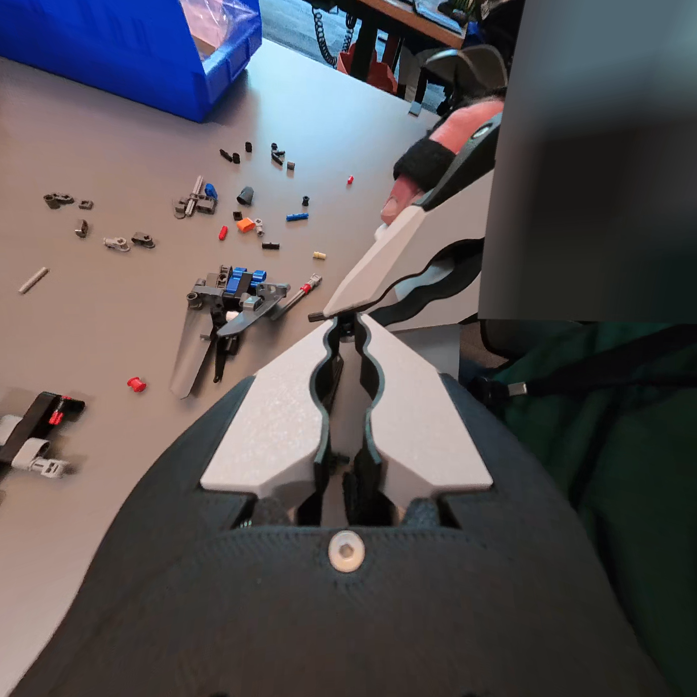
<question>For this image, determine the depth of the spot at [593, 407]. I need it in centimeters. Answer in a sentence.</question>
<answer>The range from the camera to the spot at [593, 407] is 18.6 cm.</answer>
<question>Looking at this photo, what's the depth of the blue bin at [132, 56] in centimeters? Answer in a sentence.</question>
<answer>The camera sees the blue bin at [132, 56] at a depth of 29.1 cm.</answer>
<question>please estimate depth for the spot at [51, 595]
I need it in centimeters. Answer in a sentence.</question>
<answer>The spot at [51, 595] appears at a camera distance of 14.0 cm.</answer>
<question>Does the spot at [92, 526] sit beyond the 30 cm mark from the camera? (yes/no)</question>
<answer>no</answer>
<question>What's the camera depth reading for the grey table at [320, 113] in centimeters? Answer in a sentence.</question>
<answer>The range from the camera to the grey table at [320, 113] is 42.3 cm.</answer>
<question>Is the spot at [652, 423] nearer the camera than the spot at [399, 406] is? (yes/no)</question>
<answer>no</answer>
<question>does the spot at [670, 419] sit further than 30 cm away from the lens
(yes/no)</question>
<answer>no</answer>
